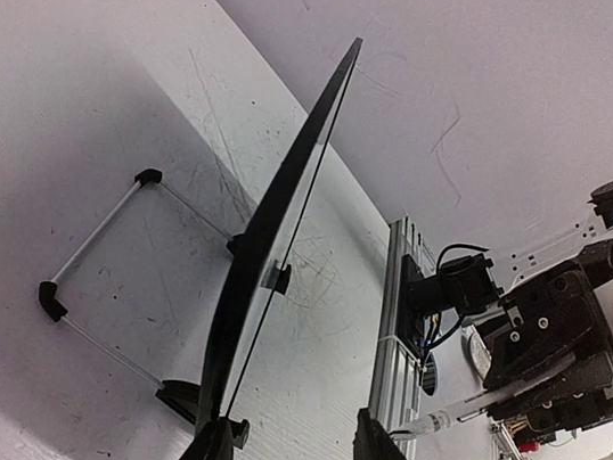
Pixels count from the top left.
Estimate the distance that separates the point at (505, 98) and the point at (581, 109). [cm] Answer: approx 15.4 centimetres
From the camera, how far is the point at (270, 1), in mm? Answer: The depth is 571 millimetres.
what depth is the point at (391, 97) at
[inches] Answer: About 24.7 inches from the camera.
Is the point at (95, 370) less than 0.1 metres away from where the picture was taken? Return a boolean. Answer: false
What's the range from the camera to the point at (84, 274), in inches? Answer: The camera is 9.0 inches from the point at (84, 274).
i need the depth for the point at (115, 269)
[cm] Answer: I'd say 25.0 centimetres.
